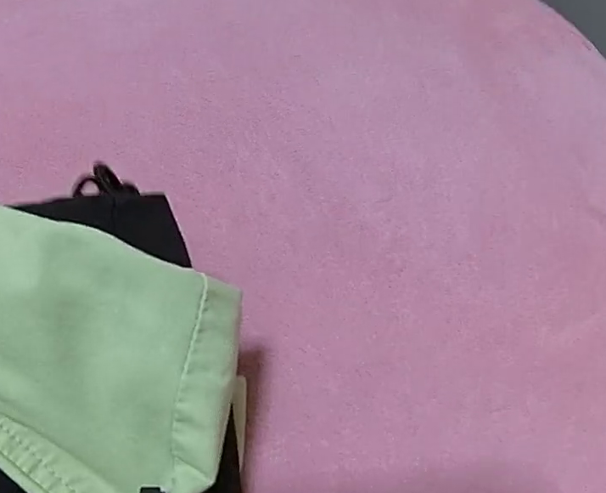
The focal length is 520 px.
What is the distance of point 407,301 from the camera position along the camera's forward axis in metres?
0.166

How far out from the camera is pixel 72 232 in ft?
0.460

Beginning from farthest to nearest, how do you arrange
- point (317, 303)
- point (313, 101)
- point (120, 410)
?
point (313, 101), point (317, 303), point (120, 410)

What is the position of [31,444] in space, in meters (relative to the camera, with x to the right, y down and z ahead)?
(-0.067, 0.048, 0.110)

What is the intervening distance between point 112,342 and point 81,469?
34mm

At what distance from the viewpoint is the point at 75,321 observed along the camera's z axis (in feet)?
0.421

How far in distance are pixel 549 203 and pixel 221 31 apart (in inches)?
7.68

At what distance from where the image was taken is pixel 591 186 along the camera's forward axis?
230mm

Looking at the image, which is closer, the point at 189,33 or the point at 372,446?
the point at 372,446

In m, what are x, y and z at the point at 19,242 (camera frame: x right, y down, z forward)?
(-0.081, -0.004, 0.136)

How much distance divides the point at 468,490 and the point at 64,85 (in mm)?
250

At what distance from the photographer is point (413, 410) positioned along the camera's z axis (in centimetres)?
14.0

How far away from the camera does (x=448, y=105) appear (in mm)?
254

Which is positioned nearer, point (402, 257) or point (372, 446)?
point (372, 446)

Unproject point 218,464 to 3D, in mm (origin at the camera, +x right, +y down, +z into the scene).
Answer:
(-19, 52, 117)

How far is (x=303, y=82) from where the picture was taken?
0.825ft

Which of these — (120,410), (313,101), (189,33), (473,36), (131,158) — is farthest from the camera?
(473,36)

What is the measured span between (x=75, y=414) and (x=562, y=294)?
6.67 inches

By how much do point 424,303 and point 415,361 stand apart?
0.023 metres

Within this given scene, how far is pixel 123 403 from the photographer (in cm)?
12.0

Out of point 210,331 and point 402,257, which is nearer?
point 210,331

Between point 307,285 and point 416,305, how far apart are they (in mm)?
36

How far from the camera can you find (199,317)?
0.136 meters
